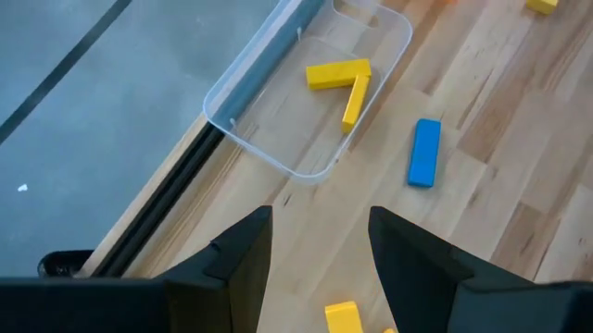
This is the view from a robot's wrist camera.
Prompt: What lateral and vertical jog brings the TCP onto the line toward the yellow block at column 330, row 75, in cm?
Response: right by 2.7 cm, then up by 3.9 cm

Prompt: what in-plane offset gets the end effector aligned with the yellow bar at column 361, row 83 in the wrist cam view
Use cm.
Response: right by 6.0 cm, then up by 3.1 cm

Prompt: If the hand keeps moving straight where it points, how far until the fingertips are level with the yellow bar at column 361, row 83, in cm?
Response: 25.1 cm

